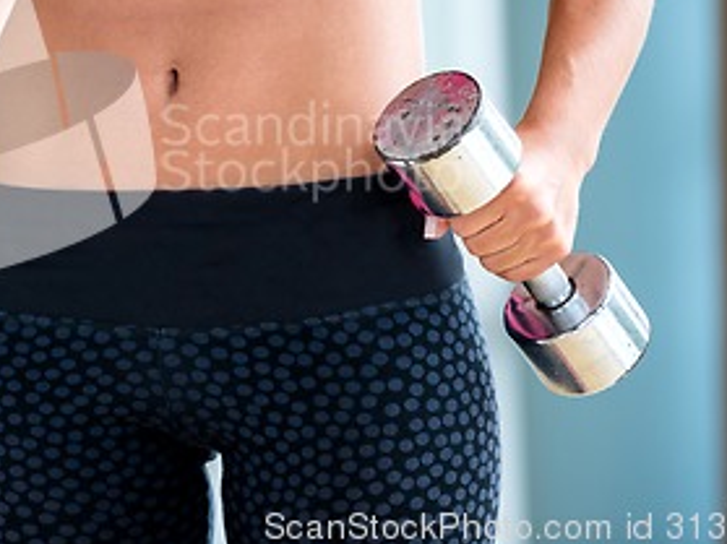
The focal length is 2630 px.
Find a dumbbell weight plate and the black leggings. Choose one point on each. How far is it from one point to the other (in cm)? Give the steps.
Dumbbell weight plate: at (582, 331), depth ≈ 164.3 cm
Black leggings: at (225, 383), depth ≈ 160.6 cm
Difference across the image ≈ 22.6 cm
Depth difference = 164.3 - 160.6 = 3.7 cm
Total distance = sqrt(difference across the image^2 + depth difference^2) = sqrt(22.6^2 + 3.7^2) = 22.9 cm
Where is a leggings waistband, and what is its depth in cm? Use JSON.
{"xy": [196, 251], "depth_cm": 161.8}
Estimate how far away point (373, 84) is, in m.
1.643
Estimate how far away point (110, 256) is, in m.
1.636
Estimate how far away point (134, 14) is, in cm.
167.4
